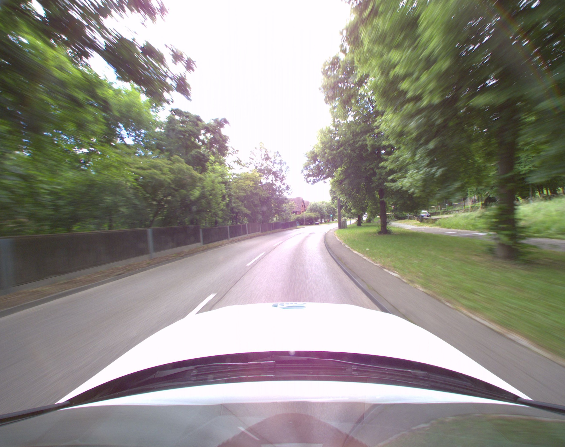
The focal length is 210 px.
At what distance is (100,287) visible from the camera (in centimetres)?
524

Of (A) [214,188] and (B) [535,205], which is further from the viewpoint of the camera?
(B) [535,205]

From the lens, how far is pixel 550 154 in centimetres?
376

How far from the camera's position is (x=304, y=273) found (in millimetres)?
6221

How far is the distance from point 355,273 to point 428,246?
4.38 meters

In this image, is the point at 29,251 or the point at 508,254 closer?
the point at 29,251

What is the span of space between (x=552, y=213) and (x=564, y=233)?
10.5 ft

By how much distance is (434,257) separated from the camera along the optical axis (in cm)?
629

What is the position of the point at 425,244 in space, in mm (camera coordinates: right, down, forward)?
(5935, 921, 9001)

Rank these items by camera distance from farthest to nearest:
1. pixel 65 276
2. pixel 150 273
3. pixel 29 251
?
pixel 150 273 > pixel 65 276 > pixel 29 251

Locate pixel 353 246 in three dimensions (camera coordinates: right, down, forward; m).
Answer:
(3.35, 1.19, 10.53)

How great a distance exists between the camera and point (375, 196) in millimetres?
18434

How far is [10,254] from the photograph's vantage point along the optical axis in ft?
13.6

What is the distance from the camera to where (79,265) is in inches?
214

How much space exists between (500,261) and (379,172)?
7.07 metres

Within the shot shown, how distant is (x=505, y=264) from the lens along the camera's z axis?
5.07m

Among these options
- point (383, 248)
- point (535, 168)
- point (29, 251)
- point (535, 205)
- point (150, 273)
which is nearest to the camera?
point (535, 168)

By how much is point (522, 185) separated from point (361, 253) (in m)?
4.96

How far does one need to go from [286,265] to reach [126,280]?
4.67 metres

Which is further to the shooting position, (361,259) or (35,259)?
(361,259)

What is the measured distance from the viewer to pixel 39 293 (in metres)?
4.35

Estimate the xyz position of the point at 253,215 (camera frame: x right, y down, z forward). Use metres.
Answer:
(-3.83, -0.76, 24.62)

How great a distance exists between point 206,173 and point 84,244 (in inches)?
343
